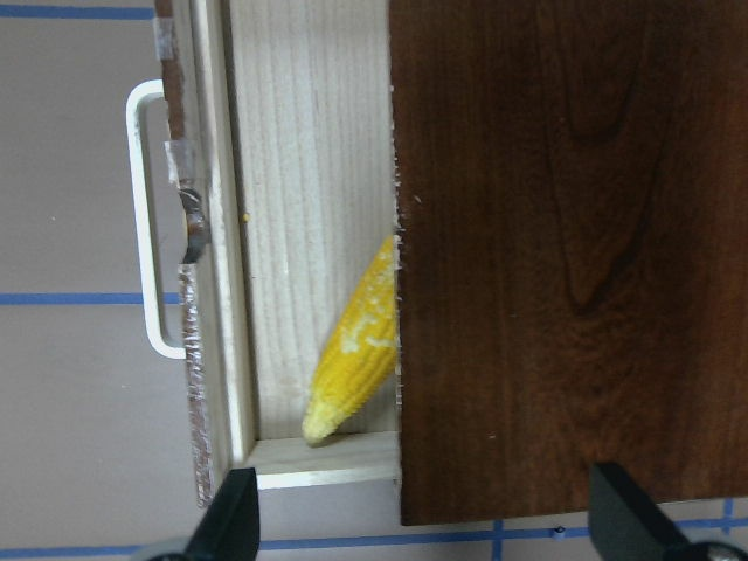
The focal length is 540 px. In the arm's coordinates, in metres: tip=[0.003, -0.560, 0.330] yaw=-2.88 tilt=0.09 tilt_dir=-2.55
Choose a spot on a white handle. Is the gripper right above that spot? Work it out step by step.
White handle: at (146, 92)
Going straight down, the gripper lands at: (374, 354)
Error right in the image ≈ -0.129 m
Error up in the image ≈ 0.157 m
Image right, in the arm's axes = (cos(yaw), sin(yaw)) = (cos(-2.88), sin(-2.88)) = (-0.966, -0.259)
Image up, in the arm's axes = (-sin(yaw), cos(yaw)) = (0.259, -0.966)
Move = error right × image right + error up × image up = -0.129 × (-0.966, -0.259) + 0.157 × (0.259, -0.966) = (0.165, -0.118) m
New position = tip + move = (0.003, -0.560) + (0.165, -0.118) = (0.168, -0.678) m
Length of the move = √(0.165² + (-0.118)²) = 0.203 m
Lined up (within 0.02 m)? 0.203 ≥ 0.02, so no
